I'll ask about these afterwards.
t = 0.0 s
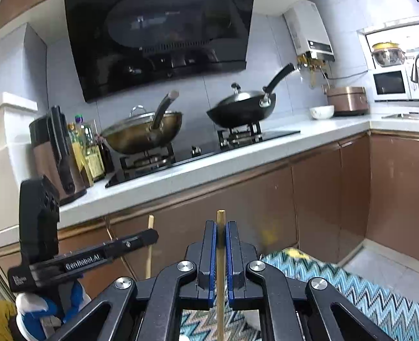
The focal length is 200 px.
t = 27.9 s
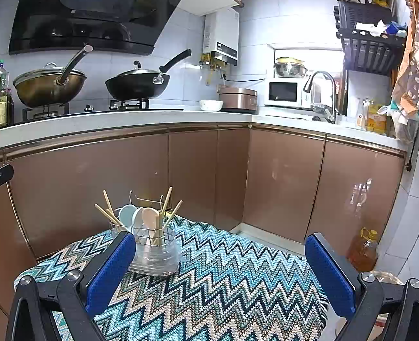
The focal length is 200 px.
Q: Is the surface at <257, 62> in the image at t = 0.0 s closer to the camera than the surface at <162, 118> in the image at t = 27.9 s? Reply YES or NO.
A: NO
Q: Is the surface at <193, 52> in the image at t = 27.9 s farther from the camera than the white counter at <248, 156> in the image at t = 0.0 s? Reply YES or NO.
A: YES
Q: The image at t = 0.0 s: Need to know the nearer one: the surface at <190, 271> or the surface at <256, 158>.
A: The surface at <190, 271>
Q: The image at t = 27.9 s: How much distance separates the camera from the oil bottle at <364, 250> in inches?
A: ~27.6 inches
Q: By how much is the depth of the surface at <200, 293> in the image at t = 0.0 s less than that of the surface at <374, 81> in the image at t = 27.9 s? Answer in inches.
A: 35.6 inches
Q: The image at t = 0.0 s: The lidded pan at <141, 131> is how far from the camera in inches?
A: ~24.1 inches
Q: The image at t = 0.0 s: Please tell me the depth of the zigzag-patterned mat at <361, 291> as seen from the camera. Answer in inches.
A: ~12.3 inches
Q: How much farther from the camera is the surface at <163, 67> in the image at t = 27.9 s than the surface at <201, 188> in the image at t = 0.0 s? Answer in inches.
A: 9.1 inches
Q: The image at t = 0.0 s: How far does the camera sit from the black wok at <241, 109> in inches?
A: ~28.9 inches
